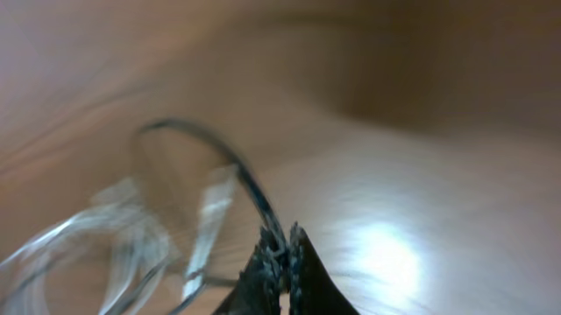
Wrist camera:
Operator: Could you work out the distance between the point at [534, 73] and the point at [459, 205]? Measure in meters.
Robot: 0.064 m
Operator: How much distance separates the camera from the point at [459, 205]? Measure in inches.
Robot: 5.4 in
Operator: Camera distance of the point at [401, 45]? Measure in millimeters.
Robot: 137 mm
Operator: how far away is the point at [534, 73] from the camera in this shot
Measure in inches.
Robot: 4.5 in
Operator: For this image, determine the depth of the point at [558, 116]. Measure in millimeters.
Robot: 114 mm
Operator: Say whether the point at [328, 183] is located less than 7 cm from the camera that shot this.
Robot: nope
